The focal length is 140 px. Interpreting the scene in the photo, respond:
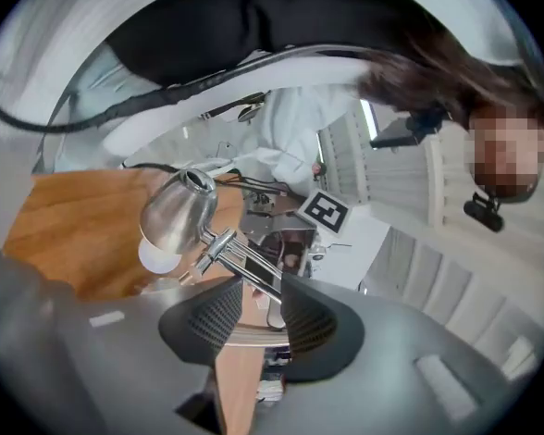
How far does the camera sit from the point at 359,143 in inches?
102.08

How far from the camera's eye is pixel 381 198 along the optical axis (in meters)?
2.349

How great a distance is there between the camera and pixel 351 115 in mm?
2443

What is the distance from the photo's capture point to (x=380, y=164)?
2141 mm

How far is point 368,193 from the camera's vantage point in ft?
9.157

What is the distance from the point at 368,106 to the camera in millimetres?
1518
